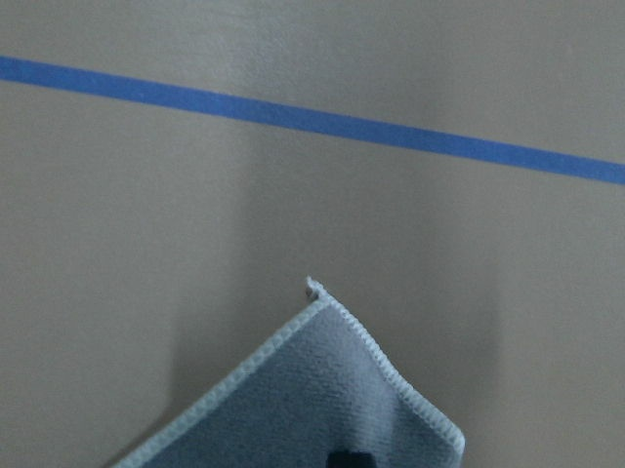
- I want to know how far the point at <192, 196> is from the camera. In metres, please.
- 0.185 m
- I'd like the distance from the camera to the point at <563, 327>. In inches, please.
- 7.8 in
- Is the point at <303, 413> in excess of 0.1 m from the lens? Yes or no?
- yes
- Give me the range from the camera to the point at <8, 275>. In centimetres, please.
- 17.0 cm
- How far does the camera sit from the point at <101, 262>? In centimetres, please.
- 17.5 cm
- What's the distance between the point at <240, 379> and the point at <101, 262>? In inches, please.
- 2.8 in
